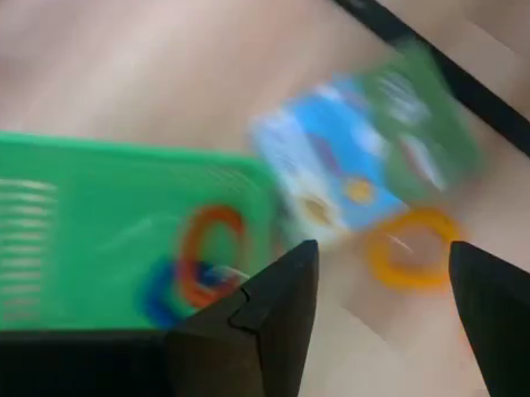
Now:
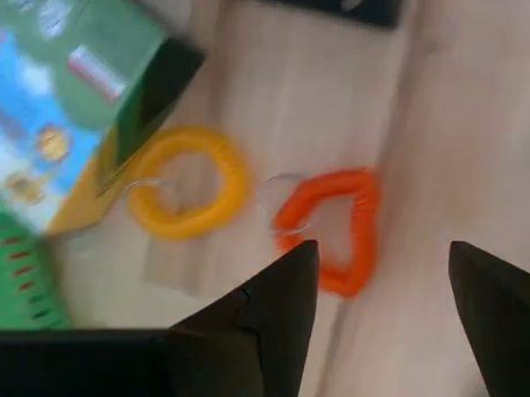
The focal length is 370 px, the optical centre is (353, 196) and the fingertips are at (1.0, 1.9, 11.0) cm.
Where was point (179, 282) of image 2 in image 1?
[370, 319]
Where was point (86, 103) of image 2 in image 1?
[401, 175]
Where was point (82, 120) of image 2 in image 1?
[390, 184]
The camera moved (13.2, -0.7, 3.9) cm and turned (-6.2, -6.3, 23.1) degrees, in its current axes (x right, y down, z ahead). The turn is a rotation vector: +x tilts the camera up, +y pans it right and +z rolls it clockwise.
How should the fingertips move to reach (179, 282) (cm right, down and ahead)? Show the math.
Same point in image 1: (370, 319)
Lens distortion: small
Corrected for the turn = (370, 319) rotated by (6.2, 6.3, -23.1) degrees = (448, 254)
Disparity in x = 448 - 179 = 269 px
Pixels from centre = 448 - 353 = 95 px
Depth = (focal length · move right - pixels from centre · move ahead) / disparity = (370 · 13.2 - 95 · 3.9) / 269 = (4884 - 370.5) / 269 = 4513.5 / 269 = 16.8 cm
Right of the camera = (x - centre x) · depth / focal length = (179 - 353) · 16.8 / 370 = -7.9 cm
Down from the camera = (y - centre y) · depth / focal length = (282 - 196) · 16.8 / 370 = 3.9 cm
Offset = (right, down, depth) - fingertips = (-7.9, 3.9, 16.8) - (1.0, 1.9, 11.0) = (-8.9, 2.0, 5.8) cm
Between the fingers? no
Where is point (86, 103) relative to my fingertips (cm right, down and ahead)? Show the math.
Same point in image 1: (401, 175)
Lens distortion: small
Corrected for the turn = (401, 175) rotated by (6.2, 6.3, -23.1) degrees = (422, 109)
Disparity in x = 422 - 86 = 336 px
Pixels from centre = 422 - 353 = 69 px
Depth = (focal length · move right - pixels from centre · move ahead) / disparity = (370 · 13.2 - 69 · 3.9) / 336 = (4884 - 269.1) / 336 = 4614.9 / 336 = 13.7 cm
Right of the camera = (x - centre x) · depth / focal length = (86 - 353) · 13.7 / 370 = -9.9 cm
Down from the camera = (y - centre y) · depth / focal length = (103 - 196) · 13.7 / 370 = -3.4 cm
Offset = (right, down, depth) - fingertips = (-9.9, -3.4, 13.7) - (1.0, 1.9, 11.0) = (-10.9, -5.3, 2.7) cm
Between the fingers? no
